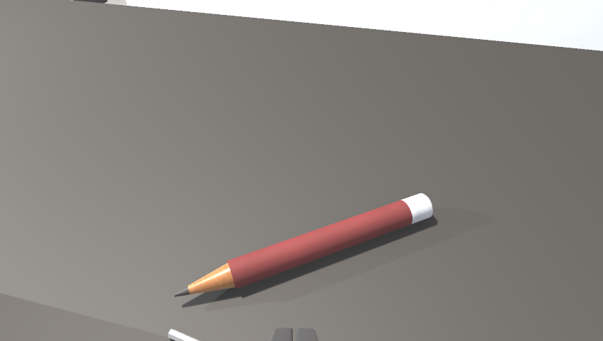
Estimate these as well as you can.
left-right and up-down from the gripper axis to the surface at (x=18, y=199) (mm): left 150, then up 3
measured fingertip distance to the marker (mm): 64
the surface at (x=446, y=299) ahead of fingertips along the gripper's pointing direction (mm): 48
gripper move toward the surface at (x=207, y=115) (mm): left 60, then up 41, then forward 178
TCP to the surface at (x=18, y=199) along tool axis (mm): 114
left/right shift for the surface at (x=446, y=299) (mm): right 61
